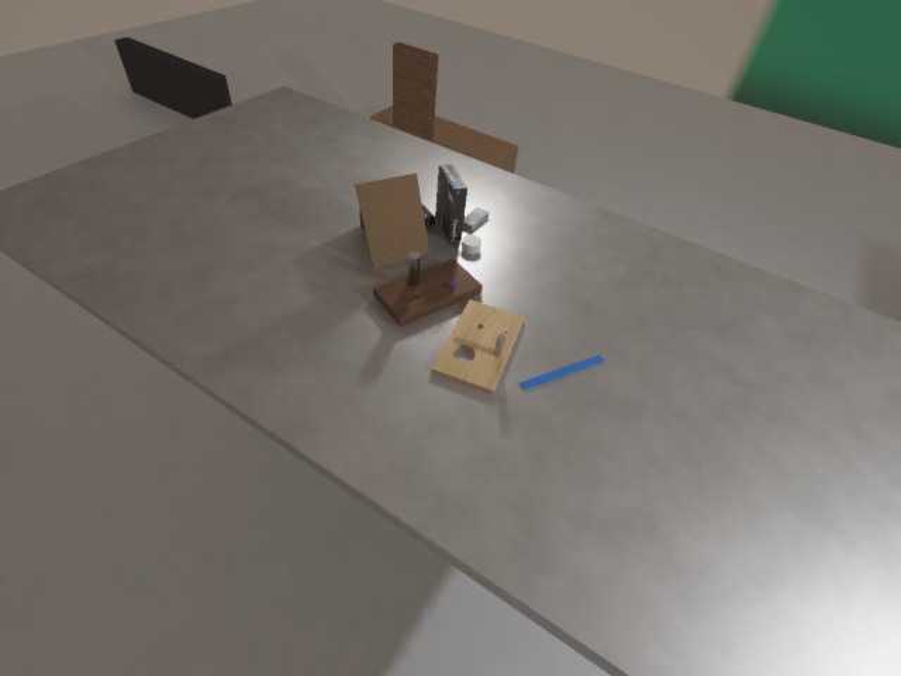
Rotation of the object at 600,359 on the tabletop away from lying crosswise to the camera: 26°
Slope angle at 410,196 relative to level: 62°
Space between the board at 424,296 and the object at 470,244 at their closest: 5.4 centimeters
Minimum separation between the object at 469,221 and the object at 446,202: 1.2 centimeters
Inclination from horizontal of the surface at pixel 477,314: 0°
